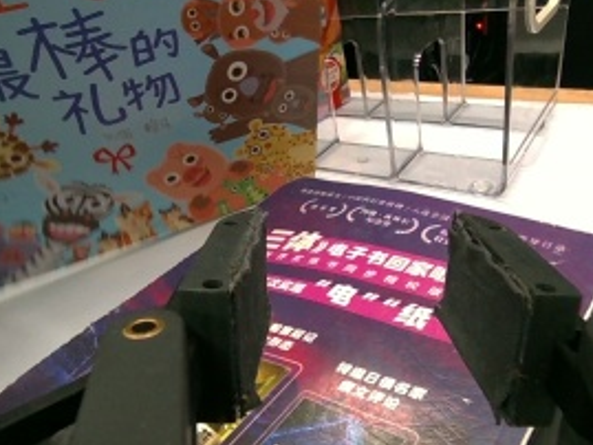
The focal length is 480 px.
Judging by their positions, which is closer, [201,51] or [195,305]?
[195,305]

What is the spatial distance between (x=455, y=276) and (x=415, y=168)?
272mm

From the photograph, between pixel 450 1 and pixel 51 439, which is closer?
pixel 51 439

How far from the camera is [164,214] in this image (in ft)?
1.117

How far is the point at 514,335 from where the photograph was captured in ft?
0.242

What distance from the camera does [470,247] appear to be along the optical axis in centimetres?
9.0

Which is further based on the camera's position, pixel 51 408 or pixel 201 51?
pixel 201 51

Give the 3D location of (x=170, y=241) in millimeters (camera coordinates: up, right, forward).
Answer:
(-14, -90, 350)

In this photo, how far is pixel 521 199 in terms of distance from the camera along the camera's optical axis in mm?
304

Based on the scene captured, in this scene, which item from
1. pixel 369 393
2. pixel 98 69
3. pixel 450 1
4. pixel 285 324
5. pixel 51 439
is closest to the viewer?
pixel 51 439

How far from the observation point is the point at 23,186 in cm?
28.8

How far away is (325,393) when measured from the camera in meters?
0.163

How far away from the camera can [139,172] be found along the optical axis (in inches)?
12.43

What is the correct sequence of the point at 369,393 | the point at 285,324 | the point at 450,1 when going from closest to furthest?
the point at 369,393 < the point at 285,324 < the point at 450,1

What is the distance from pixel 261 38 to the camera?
297 millimetres

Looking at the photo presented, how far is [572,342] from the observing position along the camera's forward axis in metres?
0.071

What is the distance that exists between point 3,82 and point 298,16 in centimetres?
16.8

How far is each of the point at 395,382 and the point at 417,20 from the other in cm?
31.1

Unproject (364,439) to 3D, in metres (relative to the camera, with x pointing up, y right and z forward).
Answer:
(-0.067, 0.021, 0.145)

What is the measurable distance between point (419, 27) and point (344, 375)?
0.984 feet

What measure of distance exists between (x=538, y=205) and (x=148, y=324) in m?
0.283

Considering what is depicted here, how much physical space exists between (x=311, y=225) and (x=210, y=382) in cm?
17.5

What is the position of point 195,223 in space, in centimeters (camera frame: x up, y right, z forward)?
(-0.1, -7.3, 35.5)
